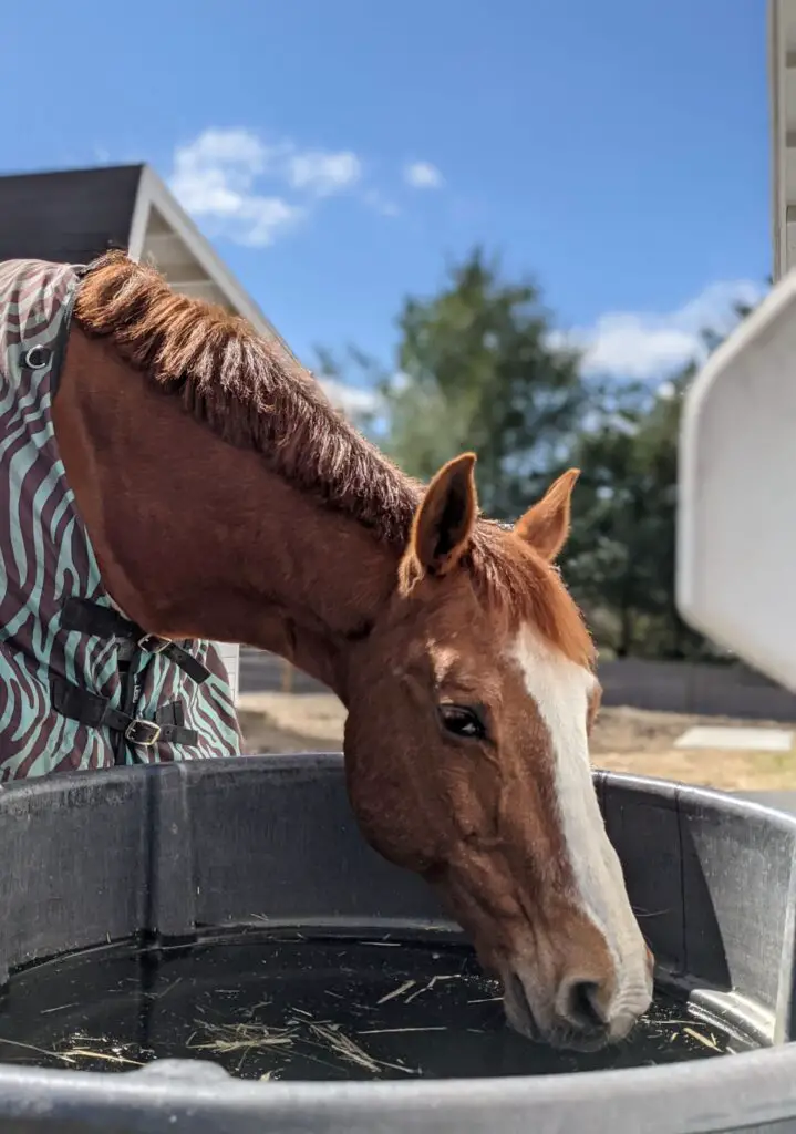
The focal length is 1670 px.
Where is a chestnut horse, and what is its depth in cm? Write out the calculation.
Pixel: (370, 626)
Edges: (86, 275), (648, 1006)
Size in the image = √((648 - 86)² + (1006 - 275)²) = 922 px
Physical size ≈ 128.0 cm
Depth = focal length · physical size / size in the image = 1670 · 128.0 / 922 = 231.8 cm
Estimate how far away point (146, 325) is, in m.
2.500
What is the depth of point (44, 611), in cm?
242.4
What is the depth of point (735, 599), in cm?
119.0
